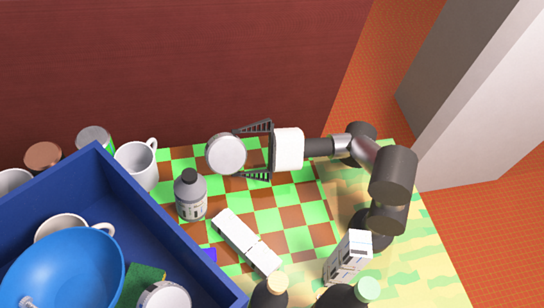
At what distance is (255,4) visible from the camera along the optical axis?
1003mm

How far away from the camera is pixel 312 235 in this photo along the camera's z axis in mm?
876

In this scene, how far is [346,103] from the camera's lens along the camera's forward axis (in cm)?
217.8

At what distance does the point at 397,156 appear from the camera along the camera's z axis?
2.256 ft

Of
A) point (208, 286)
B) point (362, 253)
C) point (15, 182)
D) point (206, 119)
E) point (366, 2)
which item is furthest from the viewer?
point (206, 119)

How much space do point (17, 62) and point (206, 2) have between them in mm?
486

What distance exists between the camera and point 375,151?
764 millimetres

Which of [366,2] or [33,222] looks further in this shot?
[366,2]

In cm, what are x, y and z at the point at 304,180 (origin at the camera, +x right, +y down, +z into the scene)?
(7.6, 6.3, 95.0)

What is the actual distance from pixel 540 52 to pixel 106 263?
49.89 inches

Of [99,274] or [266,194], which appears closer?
[99,274]

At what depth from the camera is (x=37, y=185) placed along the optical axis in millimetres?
687

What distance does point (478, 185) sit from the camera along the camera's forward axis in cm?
199.1

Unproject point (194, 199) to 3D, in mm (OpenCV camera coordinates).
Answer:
(-149, 88, 774)

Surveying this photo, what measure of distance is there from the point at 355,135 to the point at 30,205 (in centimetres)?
64.8

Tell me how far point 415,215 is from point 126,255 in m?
0.638

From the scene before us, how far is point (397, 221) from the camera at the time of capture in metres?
0.744
